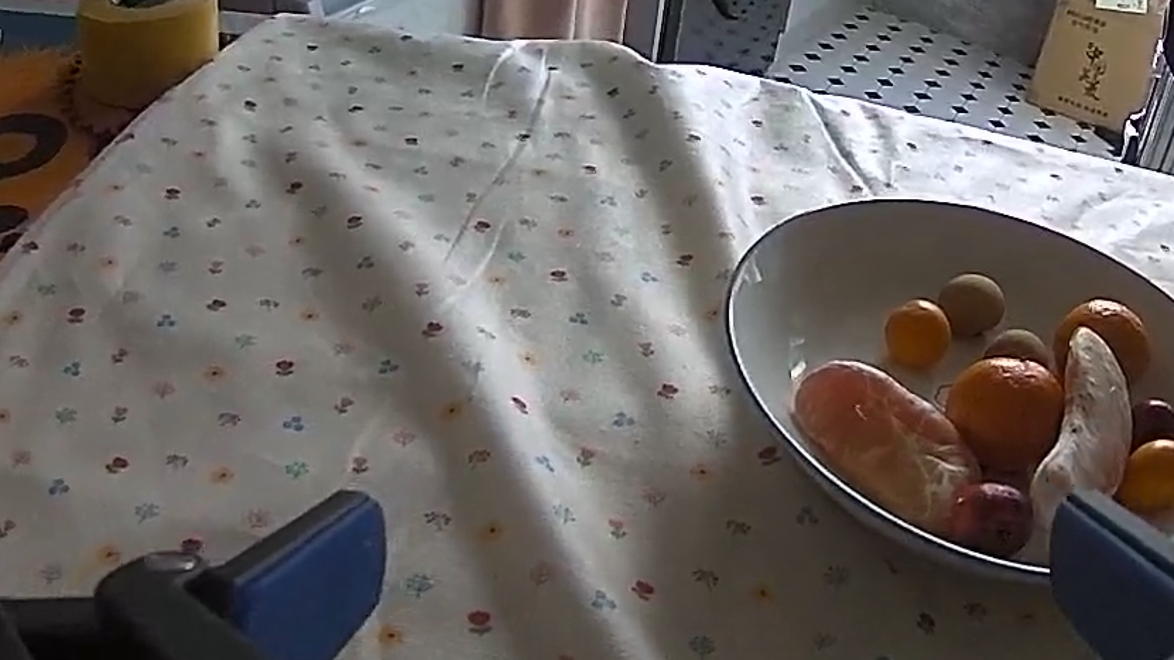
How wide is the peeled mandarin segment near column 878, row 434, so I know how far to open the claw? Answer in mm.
39 millimeters
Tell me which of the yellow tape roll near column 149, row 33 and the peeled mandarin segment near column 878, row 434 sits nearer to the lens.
the peeled mandarin segment
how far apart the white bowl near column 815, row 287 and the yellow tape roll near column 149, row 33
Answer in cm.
35.3 centimeters
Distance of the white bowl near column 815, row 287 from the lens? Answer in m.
0.411 meters
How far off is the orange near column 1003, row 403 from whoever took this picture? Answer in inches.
13.6 inches
